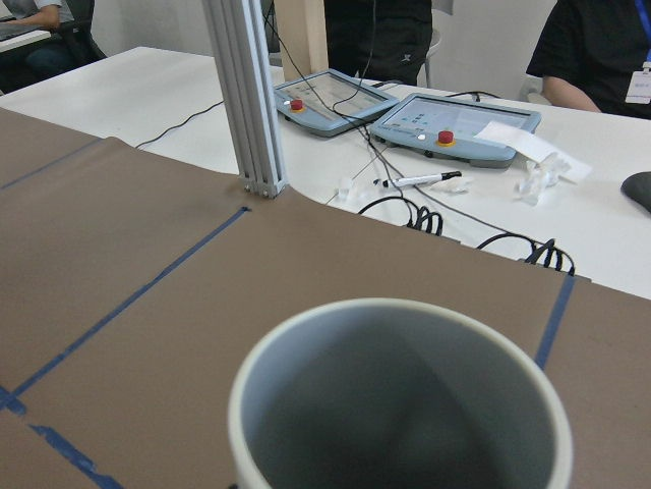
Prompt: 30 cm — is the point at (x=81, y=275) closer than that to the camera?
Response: no

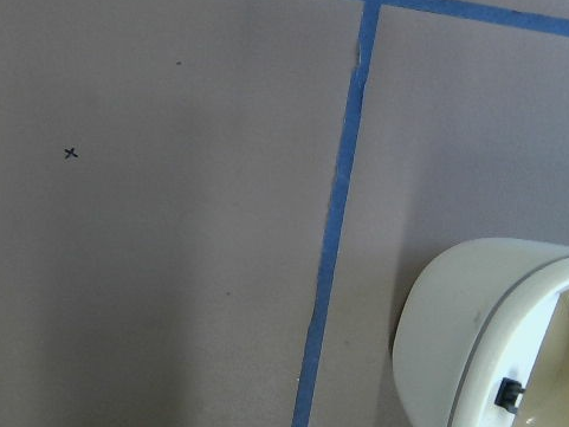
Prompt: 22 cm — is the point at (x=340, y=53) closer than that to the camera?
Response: no

